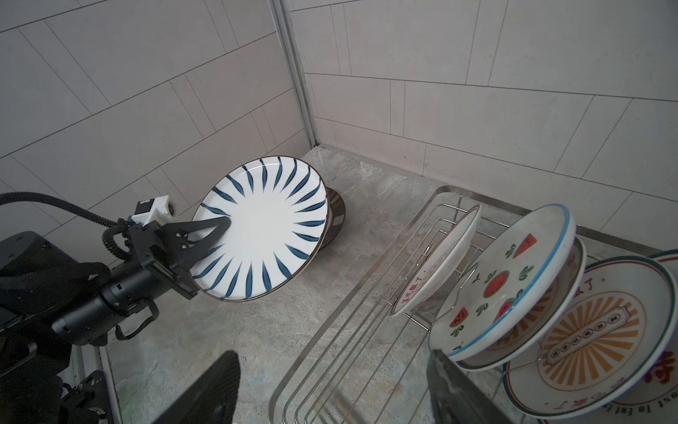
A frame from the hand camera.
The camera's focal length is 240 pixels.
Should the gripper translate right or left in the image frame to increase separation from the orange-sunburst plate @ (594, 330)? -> Left.
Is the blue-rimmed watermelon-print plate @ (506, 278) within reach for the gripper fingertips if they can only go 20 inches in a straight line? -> Yes.
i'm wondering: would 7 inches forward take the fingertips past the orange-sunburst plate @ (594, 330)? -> Yes.
